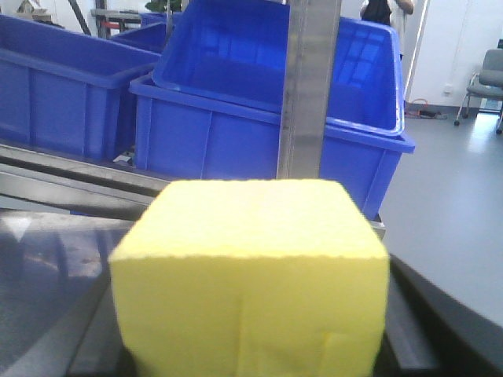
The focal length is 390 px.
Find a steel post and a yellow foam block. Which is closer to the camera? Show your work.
Steel post: at (310, 86), depth ≈ 52.6 cm
Yellow foam block: at (251, 258), depth ≈ 7.1 cm
Compare the depths: 7.1 < 52.6
Answer: yellow foam block
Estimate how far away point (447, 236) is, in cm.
189.2
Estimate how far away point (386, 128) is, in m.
0.66
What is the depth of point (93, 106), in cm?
65.5
